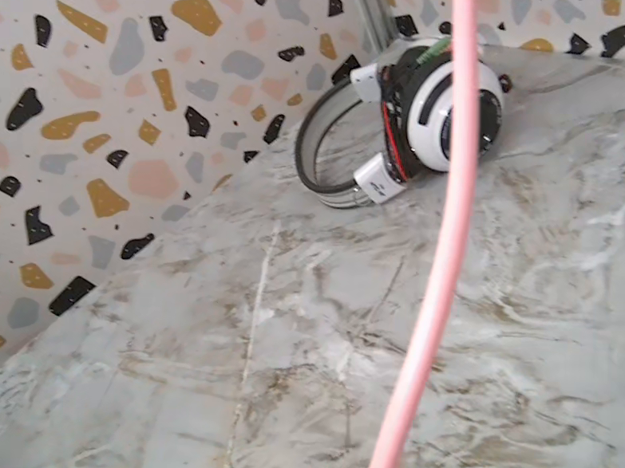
[INFO] further back: the spot at pixel <144, 255> or the spot at pixel <544, 443>: The spot at pixel <144, 255>.
[INFO] the spot at pixel <227, 409> depth estimate: 43.9 cm.
[INFO] the spot at pixel <207, 430> vs the spot at pixel <488, 354> nearer camera: The spot at pixel <488, 354>.
[INFO] distance the spot at pixel <234, 244> to the spot at pixel <270, 176>: 11.5 cm.
[INFO] viewer distance to the spot at pixel <234, 244>: 60.9 cm.
[INFO] the spot at pixel <270, 176> camera range: 68.6 cm.
